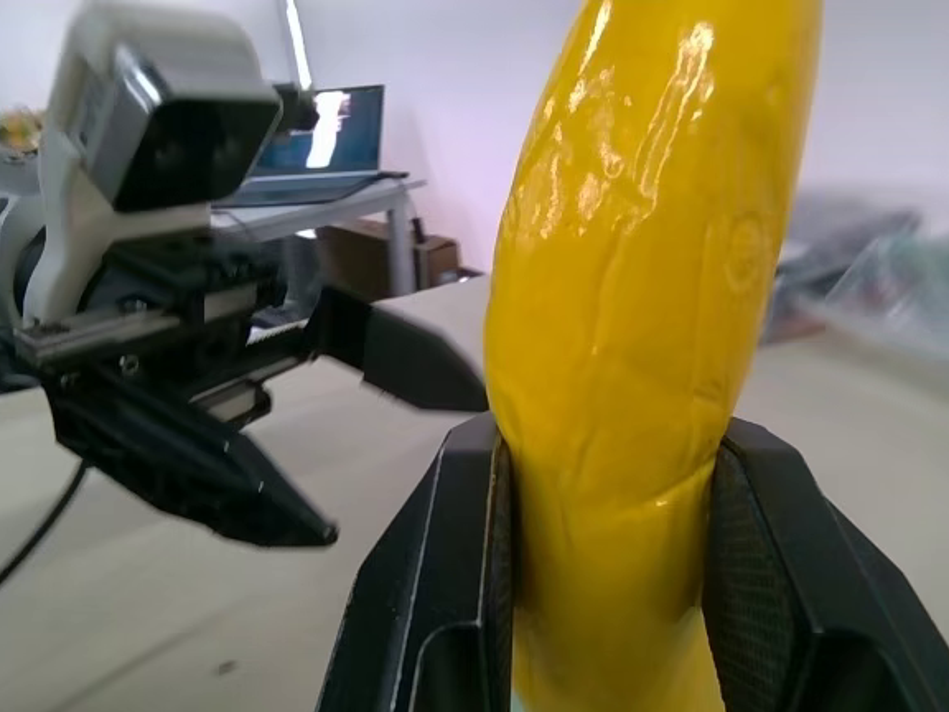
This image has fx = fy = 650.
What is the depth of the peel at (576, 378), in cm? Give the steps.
True size ≈ 2.8 cm
Opposite edges: (485, 367), (735, 398)
Size in the image = √((735 − 485)² + (398 − 367)²) = 252 px
Distance from the camera = focal length × true size ÷ size in the image = 650 × 2.8 ÷ 252 = 7.2 cm
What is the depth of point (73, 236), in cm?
16.5
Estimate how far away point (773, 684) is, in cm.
6.1
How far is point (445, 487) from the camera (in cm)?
6.8
